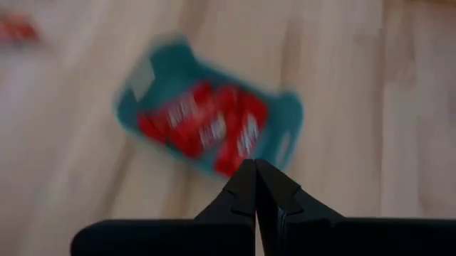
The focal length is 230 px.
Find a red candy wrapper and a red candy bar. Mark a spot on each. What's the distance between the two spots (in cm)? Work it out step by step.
Red candy wrapper: pixel (238, 148), depth: about 22.9 cm
Red candy bar: pixel (201, 131), depth: about 23.0 cm
Difference in the image plane: about 4.0 cm
Depth difference = 23.0 - 22.9 = 0.1 cm
Distance = sqrt(difference in the image plane^2 + depth difference^2) = sqrt(4.0^2 + 0.1^2) = 4.0 cm
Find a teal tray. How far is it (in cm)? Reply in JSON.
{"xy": [168, 70], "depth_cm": 24.3}
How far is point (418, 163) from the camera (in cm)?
27.3
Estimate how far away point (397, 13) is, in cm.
33.6
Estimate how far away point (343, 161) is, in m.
0.26
